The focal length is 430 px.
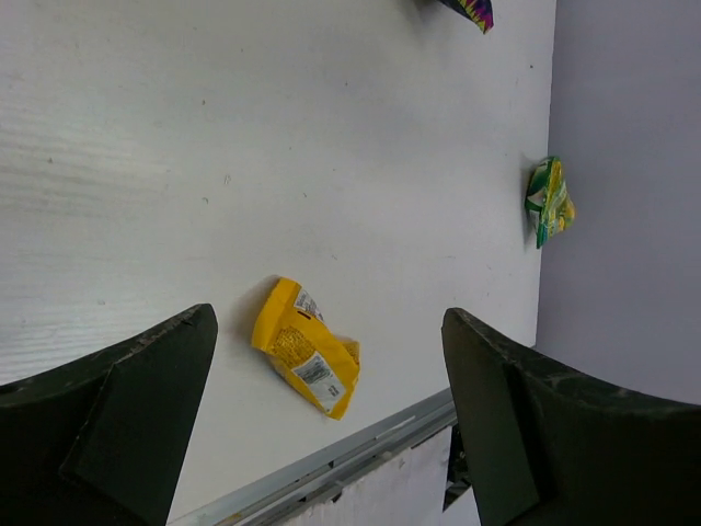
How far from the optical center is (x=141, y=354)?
9.7cm

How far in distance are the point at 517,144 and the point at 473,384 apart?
0.602 m

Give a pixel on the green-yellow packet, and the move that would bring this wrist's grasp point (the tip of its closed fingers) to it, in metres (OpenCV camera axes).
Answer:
[548,199], offset (0.308, -0.116, 0.480)

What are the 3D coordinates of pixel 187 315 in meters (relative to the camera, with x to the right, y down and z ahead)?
(-0.046, 0.014, 0.129)

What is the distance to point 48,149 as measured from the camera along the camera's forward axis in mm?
190

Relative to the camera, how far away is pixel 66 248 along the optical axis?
0.651 ft

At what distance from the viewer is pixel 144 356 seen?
0.319 ft

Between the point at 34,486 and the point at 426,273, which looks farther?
the point at 426,273

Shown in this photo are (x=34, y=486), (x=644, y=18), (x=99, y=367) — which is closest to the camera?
(x=34, y=486)

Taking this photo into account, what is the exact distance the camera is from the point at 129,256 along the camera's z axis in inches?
8.69

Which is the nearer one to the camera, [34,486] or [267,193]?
[34,486]

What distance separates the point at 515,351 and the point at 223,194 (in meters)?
0.206

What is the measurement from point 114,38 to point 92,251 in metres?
0.104

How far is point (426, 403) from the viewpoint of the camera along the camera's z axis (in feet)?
1.565

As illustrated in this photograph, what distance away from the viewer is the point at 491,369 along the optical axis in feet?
0.325

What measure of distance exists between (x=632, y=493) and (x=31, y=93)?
23.9cm

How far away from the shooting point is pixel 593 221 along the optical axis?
74.9 centimetres

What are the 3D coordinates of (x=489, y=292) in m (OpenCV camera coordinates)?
(0.199, 0.034, 0.583)
